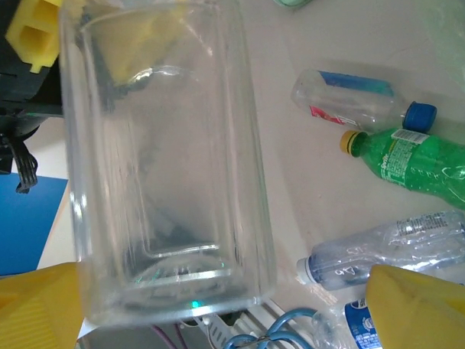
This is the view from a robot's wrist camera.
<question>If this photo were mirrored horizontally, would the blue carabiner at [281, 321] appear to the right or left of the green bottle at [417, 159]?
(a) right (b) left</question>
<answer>(a)</answer>
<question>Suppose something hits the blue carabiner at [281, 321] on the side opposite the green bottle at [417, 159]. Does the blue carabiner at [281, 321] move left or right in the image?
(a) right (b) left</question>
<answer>(a)</answer>
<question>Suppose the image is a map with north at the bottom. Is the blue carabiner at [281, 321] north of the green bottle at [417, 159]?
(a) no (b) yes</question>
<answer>(b)</answer>
